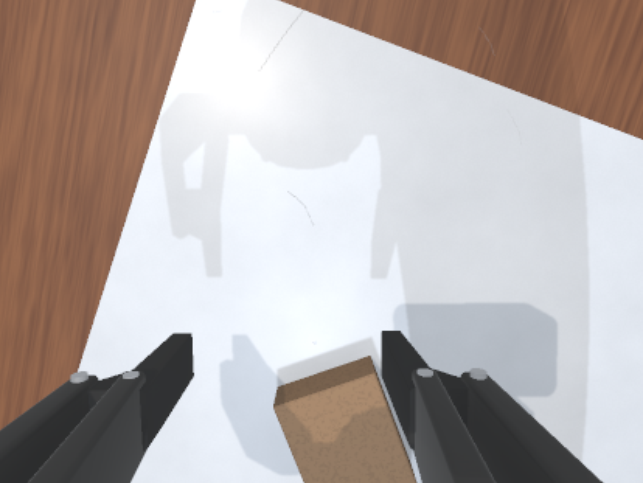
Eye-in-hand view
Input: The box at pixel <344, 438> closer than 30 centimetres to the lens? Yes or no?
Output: yes
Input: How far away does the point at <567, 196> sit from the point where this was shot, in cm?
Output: 21.8 centimetres
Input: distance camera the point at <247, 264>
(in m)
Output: 0.223 metres
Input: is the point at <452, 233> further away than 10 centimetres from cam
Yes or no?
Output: yes
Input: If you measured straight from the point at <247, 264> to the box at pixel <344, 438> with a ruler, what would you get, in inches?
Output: 3.9 inches
